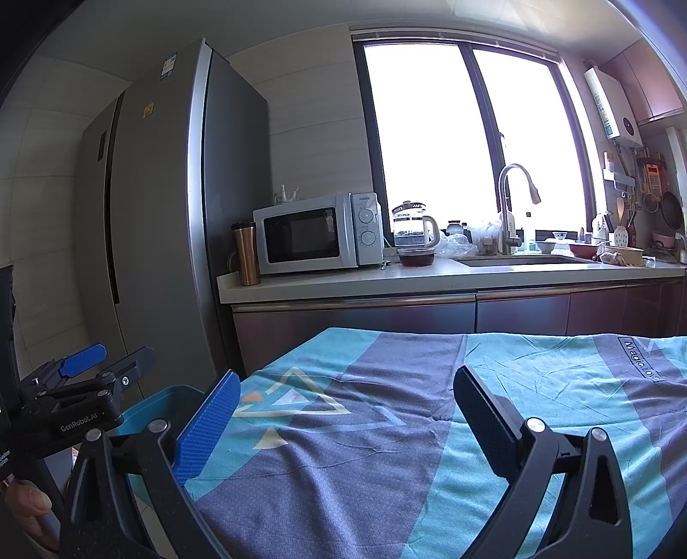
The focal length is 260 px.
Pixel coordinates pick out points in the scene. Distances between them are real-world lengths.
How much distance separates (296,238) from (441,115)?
108.6cm

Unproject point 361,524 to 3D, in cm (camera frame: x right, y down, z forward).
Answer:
(1.2, 16.9, 14.3)

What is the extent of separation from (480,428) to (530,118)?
183.3 centimetres

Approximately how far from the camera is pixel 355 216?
853 mm

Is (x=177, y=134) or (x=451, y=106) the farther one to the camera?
(x=451, y=106)

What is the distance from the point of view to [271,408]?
0.301m

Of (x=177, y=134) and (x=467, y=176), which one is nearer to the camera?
(x=177, y=134)

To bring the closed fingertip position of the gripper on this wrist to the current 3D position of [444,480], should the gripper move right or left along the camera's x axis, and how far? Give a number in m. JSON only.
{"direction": "right", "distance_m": 0.082}

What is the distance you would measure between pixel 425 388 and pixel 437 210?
1.168 m

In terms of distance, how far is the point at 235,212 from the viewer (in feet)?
2.928

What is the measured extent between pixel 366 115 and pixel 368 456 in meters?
1.454

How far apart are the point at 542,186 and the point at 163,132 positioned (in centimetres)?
183.4

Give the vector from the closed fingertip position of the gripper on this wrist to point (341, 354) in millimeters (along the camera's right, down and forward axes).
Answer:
(-9, 60, 320)

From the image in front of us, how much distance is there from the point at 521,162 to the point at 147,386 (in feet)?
7.193

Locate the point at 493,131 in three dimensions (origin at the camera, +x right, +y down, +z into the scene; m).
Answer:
(0.830, -0.933, 1.090)

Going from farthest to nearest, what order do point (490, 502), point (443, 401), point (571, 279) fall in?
point (571, 279)
point (443, 401)
point (490, 502)

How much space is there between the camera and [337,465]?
20.8 cm

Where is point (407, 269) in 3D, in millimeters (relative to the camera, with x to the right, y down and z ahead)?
(191, -88, 799)

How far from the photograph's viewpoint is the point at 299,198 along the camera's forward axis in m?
1.197

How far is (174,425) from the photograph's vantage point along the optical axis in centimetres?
6.7

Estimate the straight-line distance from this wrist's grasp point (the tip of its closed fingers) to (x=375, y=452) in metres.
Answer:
0.147

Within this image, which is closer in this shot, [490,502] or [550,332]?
[490,502]

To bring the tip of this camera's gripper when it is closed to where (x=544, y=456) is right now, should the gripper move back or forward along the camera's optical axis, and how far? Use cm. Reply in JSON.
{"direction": "back", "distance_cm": 8.2}

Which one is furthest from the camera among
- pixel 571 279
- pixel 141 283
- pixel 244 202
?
pixel 244 202

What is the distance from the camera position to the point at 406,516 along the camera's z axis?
145 millimetres

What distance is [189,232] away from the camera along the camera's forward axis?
64.5cm

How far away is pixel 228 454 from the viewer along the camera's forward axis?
220 mm
